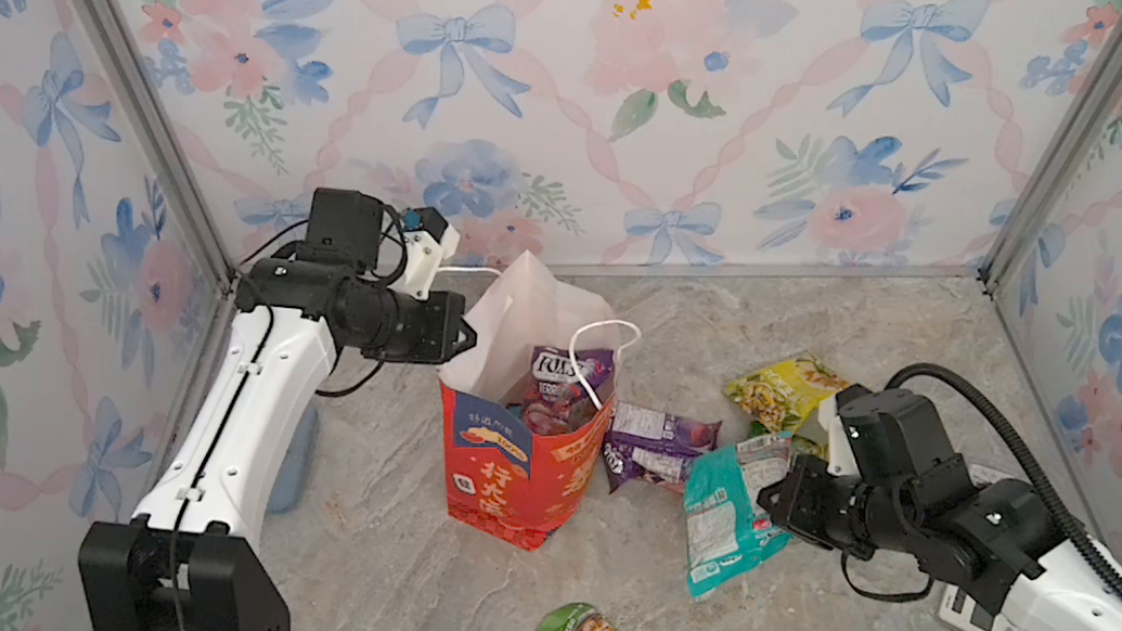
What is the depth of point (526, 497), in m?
0.877
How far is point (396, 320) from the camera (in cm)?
71.3
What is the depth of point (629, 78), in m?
1.032
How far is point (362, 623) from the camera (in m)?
0.891
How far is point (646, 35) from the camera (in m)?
0.987
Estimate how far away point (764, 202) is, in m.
1.181
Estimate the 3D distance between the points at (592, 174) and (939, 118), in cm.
46.3
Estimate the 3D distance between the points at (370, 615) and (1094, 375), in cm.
95.1
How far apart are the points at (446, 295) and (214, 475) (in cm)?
30.0
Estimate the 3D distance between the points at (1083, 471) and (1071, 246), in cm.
30.4
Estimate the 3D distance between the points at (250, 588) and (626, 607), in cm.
52.6
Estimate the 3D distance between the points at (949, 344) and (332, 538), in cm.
87.7
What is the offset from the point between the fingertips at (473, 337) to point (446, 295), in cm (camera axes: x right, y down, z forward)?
-1.3, -3.6, -10.5
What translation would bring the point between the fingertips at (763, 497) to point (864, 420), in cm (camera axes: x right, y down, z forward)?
2.8, -9.1, -19.2
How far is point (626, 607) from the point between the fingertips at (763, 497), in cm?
21.8
